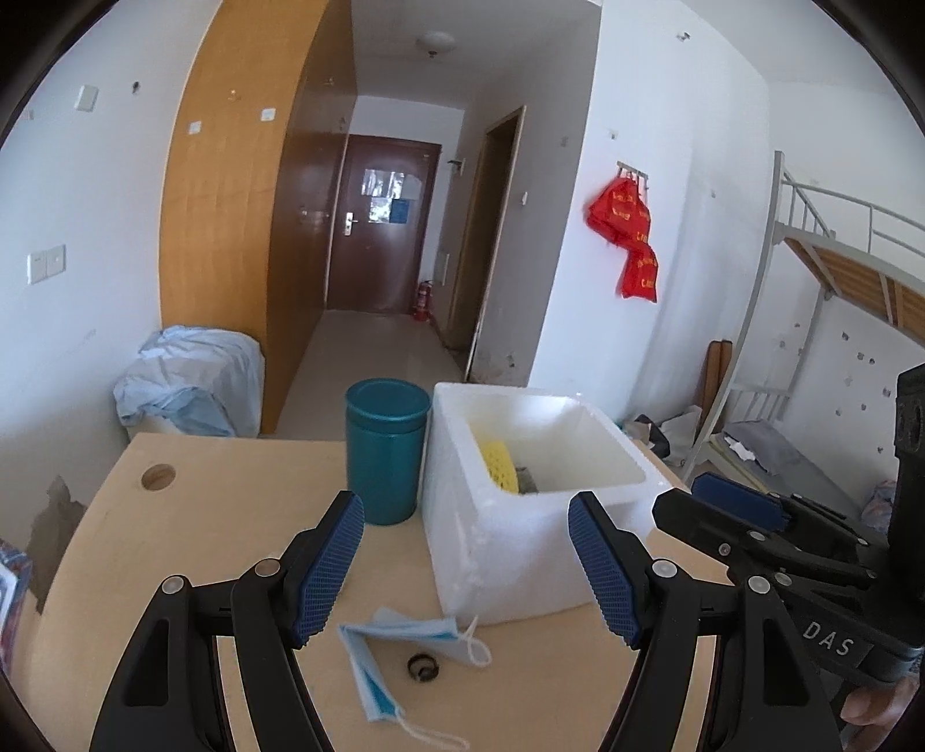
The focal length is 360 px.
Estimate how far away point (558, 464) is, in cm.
38.8
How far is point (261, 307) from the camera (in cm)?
131.8
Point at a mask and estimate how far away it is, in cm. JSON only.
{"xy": [438, 636], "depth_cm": 22.5}
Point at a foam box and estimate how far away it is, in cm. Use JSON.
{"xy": [502, 555], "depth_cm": 22.2}
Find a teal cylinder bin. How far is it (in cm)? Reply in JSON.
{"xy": [387, 410], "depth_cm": 32.4}
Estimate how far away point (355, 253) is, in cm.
345.4
